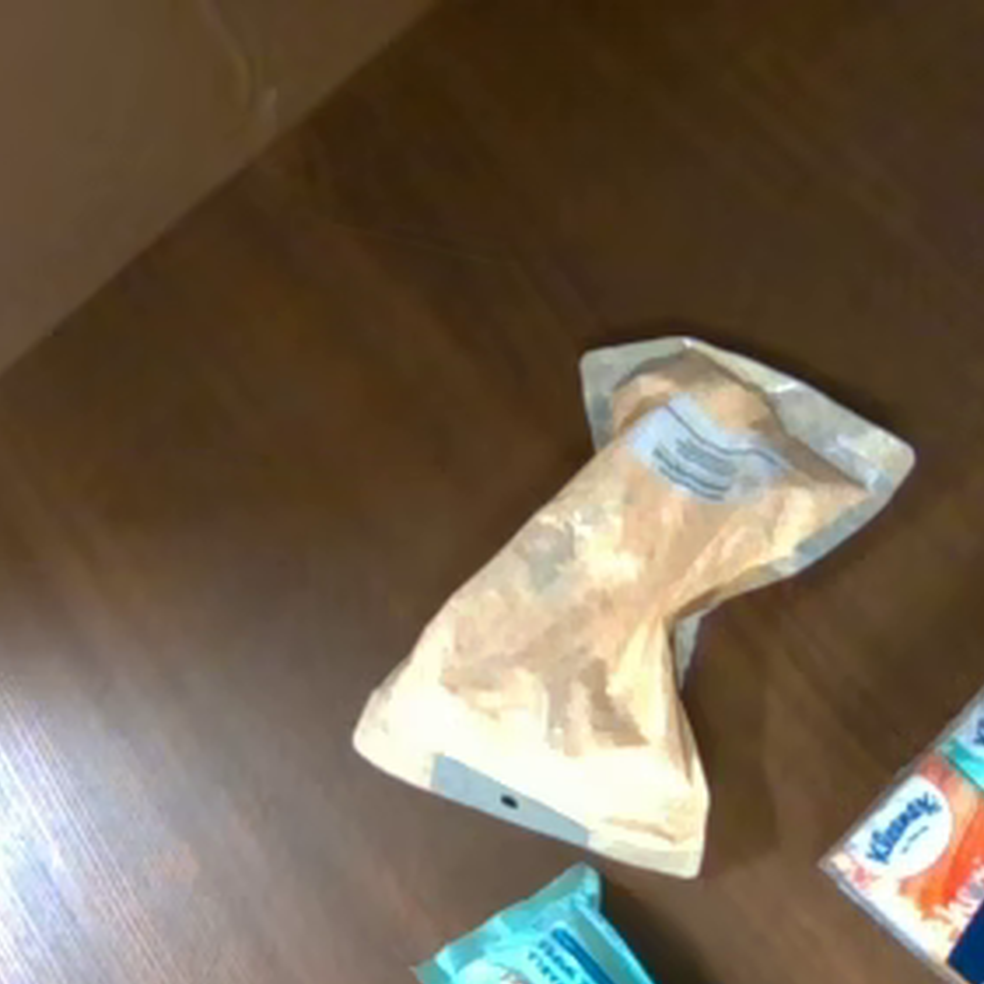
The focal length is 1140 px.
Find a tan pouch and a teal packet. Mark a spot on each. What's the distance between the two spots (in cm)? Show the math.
Tan pouch: pixel (520, 719), depth: about 44.8 cm
Teal packet: pixel (544, 982), depth: about 40.8 cm
Difference in the image plane: about 9.2 cm
Depth difference = 44.8 - 40.8 = 4.0 cm
Total distance = sqrt(difference in the image plane^2 + depth difference^2) = sqrt(9.2^2 + 4.0^2) = 10.0 cm
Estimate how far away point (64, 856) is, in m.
0.50
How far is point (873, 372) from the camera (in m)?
0.47
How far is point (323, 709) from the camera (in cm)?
49.3
